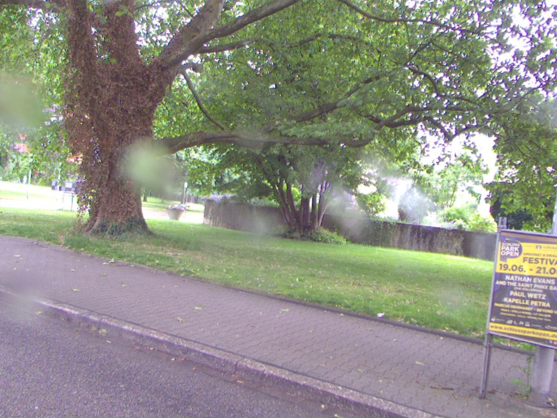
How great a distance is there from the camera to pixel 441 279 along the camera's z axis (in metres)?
13.5

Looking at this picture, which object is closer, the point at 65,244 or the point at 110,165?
the point at 65,244

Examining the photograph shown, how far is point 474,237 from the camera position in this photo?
80.8ft

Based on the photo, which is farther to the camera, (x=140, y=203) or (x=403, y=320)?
(x=140, y=203)

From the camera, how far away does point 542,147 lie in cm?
1439

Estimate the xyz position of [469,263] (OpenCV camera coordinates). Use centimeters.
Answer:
(740, 205, 1999)

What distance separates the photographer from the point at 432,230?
83.4 feet

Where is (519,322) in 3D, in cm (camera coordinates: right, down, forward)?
(213, 96, 453)

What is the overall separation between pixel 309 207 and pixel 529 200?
11271mm

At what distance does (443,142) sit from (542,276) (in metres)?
12.9

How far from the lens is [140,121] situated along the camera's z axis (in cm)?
1362

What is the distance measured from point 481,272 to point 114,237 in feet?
38.0

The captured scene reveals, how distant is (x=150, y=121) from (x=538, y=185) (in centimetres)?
1180

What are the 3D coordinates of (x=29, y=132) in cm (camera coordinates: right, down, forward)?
(-941, -275, 1972)

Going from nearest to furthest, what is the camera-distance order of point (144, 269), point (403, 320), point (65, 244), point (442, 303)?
point (403, 320)
point (442, 303)
point (144, 269)
point (65, 244)

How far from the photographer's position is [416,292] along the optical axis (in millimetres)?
9904

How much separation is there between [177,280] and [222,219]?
2084cm

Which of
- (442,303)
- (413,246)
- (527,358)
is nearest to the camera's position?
(527,358)

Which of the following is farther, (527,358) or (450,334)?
(450,334)

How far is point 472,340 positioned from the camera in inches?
268

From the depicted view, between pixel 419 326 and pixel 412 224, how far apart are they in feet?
65.6

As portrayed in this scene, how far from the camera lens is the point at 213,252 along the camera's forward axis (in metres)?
13.1

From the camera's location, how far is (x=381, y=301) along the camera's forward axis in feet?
27.5
